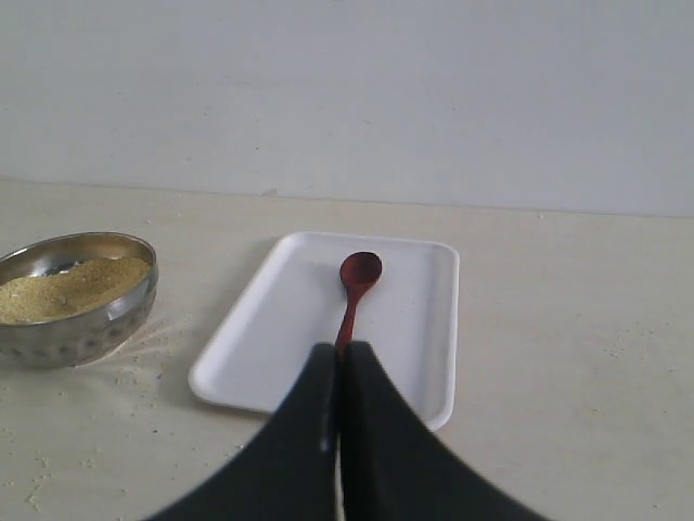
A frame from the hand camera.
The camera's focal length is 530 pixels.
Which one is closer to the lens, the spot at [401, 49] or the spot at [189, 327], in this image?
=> spot at [189, 327]
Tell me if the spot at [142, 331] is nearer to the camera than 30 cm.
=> No
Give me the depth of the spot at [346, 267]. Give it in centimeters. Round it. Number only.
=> 53
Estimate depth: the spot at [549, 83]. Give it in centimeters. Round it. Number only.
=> 59
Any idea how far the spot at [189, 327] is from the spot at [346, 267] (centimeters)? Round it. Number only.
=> 16
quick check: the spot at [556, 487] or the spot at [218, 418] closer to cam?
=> spot at [556, 487]
